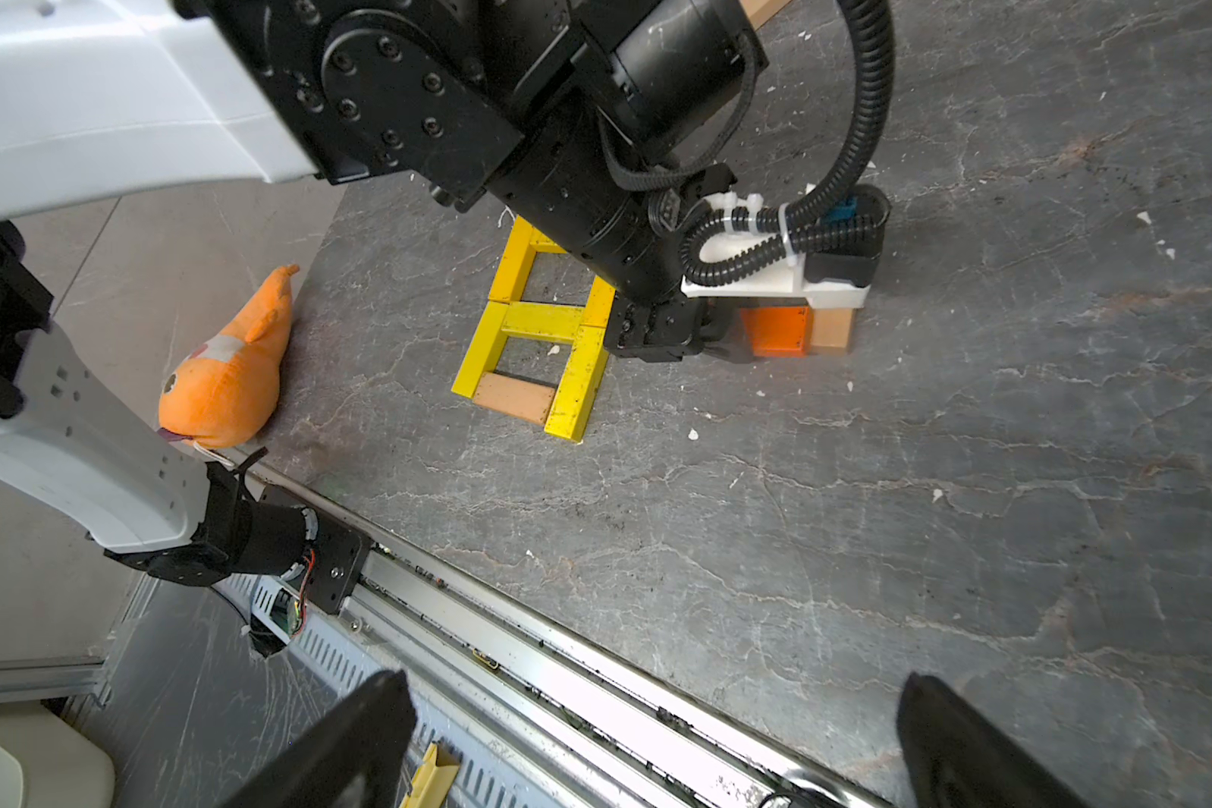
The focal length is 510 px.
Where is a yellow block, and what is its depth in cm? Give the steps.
Pixel: (574, 400)
Endpoints: (561, 437), (598, 327)
Apparent span = √((598 − 561)² + (437 − 327)²) = 116 px
True span ≈ 9.0 cm
Distance = focal length × true span / apparent span = 510 × 9.0 / 116 = 39.6 cm
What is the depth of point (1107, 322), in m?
0.282
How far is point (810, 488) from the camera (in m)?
0.324
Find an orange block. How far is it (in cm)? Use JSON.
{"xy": [776, 327], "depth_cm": 34.1}
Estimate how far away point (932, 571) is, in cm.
28.2
